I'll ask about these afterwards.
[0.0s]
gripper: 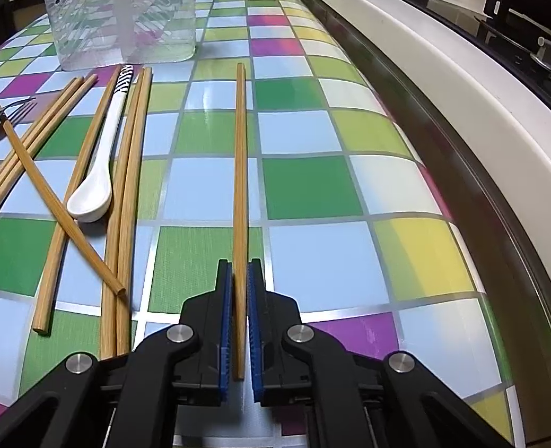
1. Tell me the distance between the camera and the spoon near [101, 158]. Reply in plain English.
About 160 millimeters.
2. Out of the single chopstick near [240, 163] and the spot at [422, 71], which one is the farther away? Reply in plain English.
The spot at [422, 71] lies farther out.
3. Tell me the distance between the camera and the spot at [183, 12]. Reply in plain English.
Depth: 235 millimeters.
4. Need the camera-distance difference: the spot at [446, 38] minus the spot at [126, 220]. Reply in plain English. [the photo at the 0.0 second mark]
Around 100 millimeters, I think.
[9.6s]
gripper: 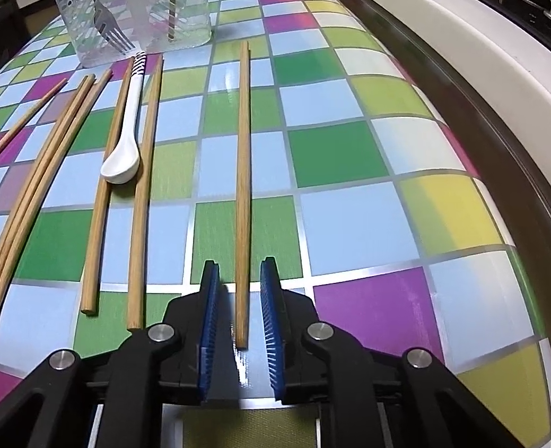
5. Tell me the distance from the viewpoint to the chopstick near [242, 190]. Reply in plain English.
161 millimeters.
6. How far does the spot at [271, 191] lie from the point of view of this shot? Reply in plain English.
Maybe 160 millimeters.
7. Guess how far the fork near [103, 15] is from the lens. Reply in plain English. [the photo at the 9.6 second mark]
227 millimeters or so.
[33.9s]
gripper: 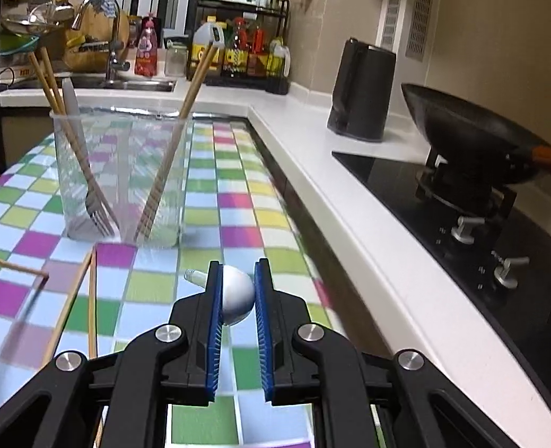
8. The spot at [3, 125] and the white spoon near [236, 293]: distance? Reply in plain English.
About 1097 millimeters, straight-line.
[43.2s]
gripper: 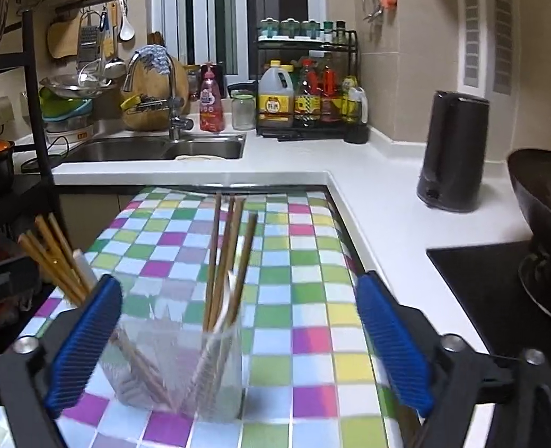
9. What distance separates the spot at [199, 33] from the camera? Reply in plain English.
Close to 1253 millimeters.
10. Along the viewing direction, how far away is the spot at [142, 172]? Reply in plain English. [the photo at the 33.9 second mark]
Around 323 millimeters.
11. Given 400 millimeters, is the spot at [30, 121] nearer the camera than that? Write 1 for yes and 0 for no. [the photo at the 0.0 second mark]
1
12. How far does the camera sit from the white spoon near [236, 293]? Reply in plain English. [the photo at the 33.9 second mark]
Looks like 122 millimeters.
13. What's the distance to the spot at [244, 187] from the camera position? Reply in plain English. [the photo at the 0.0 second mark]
I'd say 167 millimeters.
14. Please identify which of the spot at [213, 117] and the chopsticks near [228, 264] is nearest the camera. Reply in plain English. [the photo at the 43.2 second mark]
Should be the chopsticks near [228, 264].
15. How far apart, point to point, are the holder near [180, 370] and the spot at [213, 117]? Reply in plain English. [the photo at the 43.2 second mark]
Estimated: 1142 millimeters.
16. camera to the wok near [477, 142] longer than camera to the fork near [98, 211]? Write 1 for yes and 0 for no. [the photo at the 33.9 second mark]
1
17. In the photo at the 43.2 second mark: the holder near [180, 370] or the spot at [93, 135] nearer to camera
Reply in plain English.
The holder near [180, 370], it seems.
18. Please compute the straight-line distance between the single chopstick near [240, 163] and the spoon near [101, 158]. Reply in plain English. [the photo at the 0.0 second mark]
Around 79 millimeters, point to point.
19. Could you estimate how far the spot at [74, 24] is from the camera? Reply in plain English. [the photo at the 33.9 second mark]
844 millimeters.
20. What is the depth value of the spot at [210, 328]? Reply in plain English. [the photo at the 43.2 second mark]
It's roughly 278 millimeters from the lens.
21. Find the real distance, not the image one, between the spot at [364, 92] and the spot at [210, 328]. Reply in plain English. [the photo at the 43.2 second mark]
About 1103 millimeters.
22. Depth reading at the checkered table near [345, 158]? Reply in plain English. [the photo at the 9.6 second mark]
169 millimeters from the camera.
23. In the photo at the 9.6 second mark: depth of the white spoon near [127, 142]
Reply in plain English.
Estimated at 175 millimeters.
